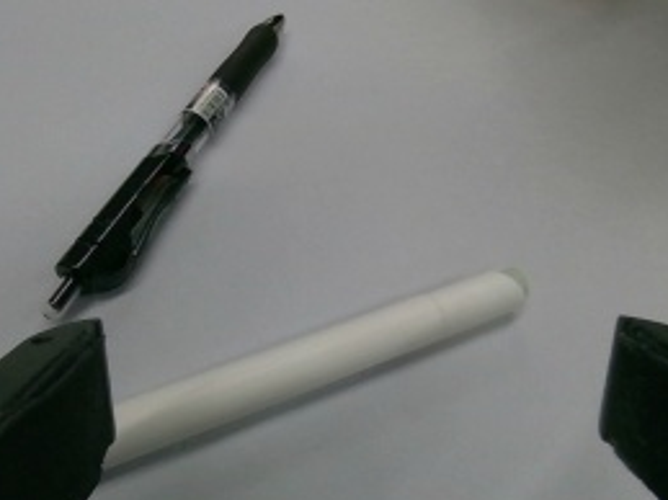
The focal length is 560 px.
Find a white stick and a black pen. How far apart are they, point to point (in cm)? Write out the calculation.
White stick: at (272, 377), depth ~ 13.0 cm
Black pen: at (96, 264), depth ~ 14.1 cm
Difference across the image ~ 5.2 cm
Depth difference = 14.1 - 13.0 = 1.1 cm
Distance = sqrt(difference across the image**2 + depth difference**2) = sqrt(5.2**2 + 1.1**2) = 5.3 cm
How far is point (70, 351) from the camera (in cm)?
7.8
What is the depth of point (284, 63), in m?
0.211
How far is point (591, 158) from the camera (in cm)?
20.0
